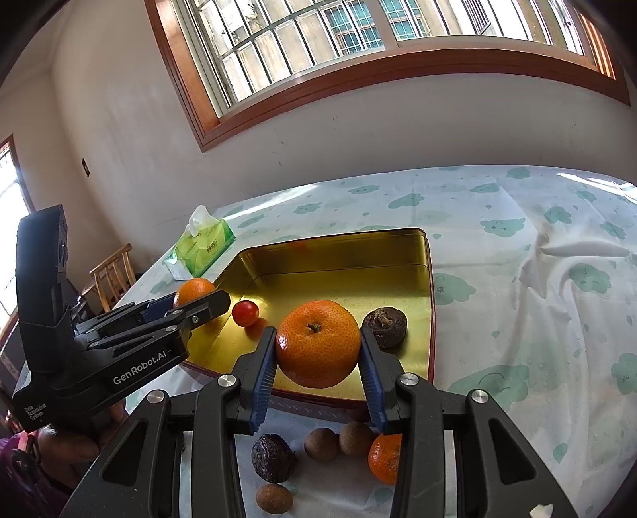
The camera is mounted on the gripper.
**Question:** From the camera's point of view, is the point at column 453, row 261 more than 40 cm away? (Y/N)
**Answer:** N

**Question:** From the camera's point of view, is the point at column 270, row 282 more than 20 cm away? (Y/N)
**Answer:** Y

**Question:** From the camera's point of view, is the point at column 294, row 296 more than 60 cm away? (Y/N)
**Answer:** N

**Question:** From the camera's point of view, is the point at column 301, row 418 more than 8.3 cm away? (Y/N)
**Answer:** Y

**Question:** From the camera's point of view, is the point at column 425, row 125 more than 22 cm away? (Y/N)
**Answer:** Y

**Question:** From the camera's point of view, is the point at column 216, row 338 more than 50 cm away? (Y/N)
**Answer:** N

